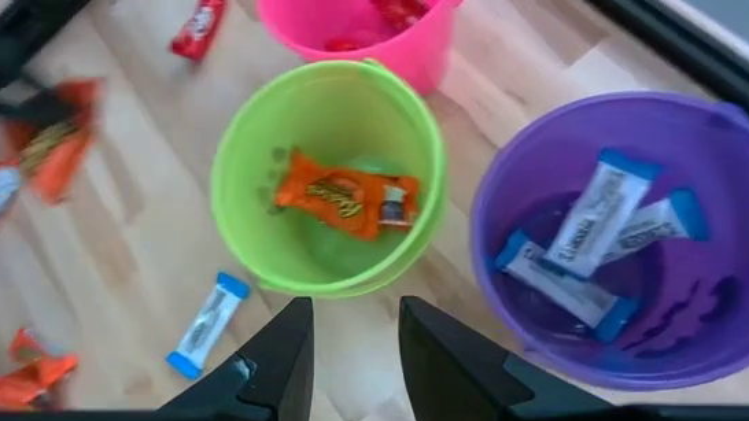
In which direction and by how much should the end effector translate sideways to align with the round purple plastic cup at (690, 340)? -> 183 mm right or so.
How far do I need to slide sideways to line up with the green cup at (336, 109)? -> Should be 2 mm left.
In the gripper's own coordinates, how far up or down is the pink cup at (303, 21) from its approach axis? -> In the end effector's frame, the vertical correction needed to align with the pink cup at (303, 21) is 99 mm up.
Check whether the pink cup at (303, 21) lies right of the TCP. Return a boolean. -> False
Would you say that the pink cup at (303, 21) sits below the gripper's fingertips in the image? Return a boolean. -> False.
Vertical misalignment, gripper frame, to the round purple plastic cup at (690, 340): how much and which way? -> The round purple plastic cup at (690, 340) is 74 mm down.
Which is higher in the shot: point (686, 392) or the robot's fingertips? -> The robot's fingertips are higher in the shot.
